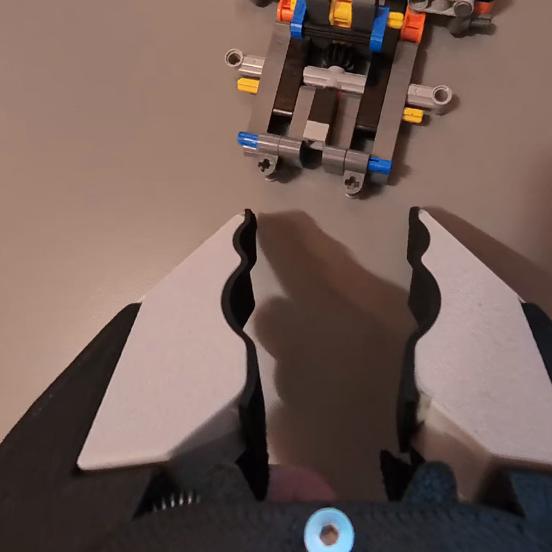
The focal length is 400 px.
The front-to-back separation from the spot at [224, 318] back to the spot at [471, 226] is 5 centimetres.
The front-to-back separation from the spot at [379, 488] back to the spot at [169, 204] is 2 centimetres.
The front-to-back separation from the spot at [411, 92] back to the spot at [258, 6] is 2 centimetres.
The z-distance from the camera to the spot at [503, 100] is 14 centimetres.
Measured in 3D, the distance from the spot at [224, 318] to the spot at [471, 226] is 10 centimetres.
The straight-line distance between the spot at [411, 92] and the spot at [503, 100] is 4 centimetres.
